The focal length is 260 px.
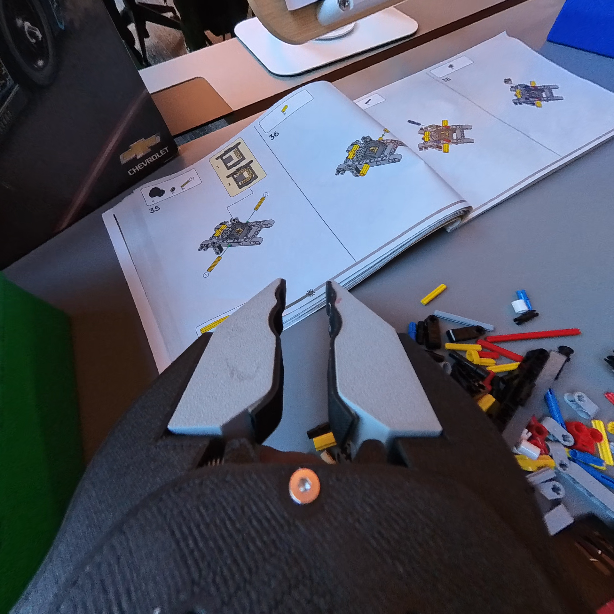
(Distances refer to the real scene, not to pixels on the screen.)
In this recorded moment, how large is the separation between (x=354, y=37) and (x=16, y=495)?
0.540 m

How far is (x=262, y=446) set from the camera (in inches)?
6.20

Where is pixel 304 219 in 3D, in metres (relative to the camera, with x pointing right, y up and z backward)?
(-0.002, 0.073, -0.216)

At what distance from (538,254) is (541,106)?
0.633ft

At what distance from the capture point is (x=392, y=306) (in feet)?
0.631

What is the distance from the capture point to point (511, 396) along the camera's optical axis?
15.3cm

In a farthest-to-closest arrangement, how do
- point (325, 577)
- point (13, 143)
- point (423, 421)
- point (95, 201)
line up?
point (95, 201)
point (13, 143)
point (423, 421)
point (325, 577)

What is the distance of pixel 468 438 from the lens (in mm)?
62

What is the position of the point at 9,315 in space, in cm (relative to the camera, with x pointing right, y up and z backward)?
(-16.8, -0.5, -14.5)

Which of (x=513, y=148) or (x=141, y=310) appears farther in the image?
(x=513, y=148)

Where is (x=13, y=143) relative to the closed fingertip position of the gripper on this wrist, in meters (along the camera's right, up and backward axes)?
(-0.207, 0.101, -0.030)

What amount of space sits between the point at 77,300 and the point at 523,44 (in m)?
0.561

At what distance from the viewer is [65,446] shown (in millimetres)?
148

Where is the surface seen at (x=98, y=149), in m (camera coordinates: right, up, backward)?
(-0.177, 0.134, -0.218)

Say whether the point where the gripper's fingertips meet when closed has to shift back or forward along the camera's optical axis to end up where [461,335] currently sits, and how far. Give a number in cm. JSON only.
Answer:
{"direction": "forward", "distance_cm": 2.1}

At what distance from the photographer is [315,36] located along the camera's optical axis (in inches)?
9.82

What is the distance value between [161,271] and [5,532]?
16.1 centimetres

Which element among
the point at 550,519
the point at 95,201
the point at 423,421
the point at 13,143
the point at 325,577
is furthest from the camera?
the point at 95,201

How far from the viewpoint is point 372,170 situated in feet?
0.710

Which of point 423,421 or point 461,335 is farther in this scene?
point 461,335

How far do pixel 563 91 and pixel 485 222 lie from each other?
21.6 cm

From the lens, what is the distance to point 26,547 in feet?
0.358

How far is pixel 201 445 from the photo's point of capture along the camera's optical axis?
2.37 inches

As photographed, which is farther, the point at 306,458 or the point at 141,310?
the point at 141,310

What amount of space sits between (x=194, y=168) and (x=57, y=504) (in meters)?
0.269

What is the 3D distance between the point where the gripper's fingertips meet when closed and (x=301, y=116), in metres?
0.186

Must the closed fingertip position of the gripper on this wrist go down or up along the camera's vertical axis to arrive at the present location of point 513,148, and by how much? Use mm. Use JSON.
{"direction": "up", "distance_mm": 137}
